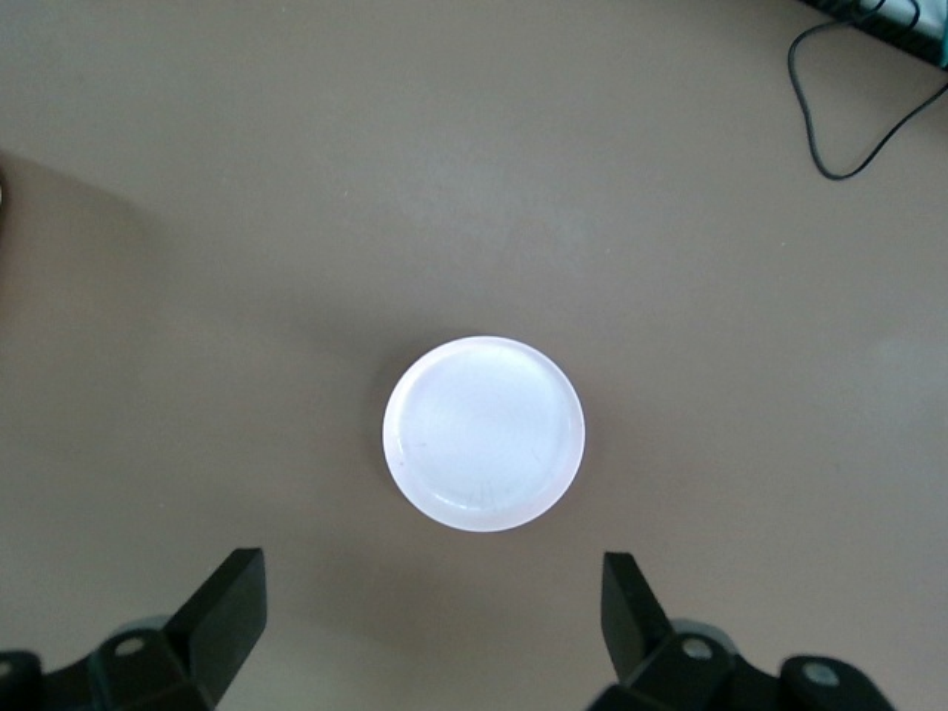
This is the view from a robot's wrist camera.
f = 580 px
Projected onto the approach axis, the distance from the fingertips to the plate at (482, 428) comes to 37 centimetres.
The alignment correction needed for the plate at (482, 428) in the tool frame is 2 centimetres right and 5 centimetres down.
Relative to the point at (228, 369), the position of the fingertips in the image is lower.
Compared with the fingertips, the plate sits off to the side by 2 centimetres right.
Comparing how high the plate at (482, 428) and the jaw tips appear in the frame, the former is higher.
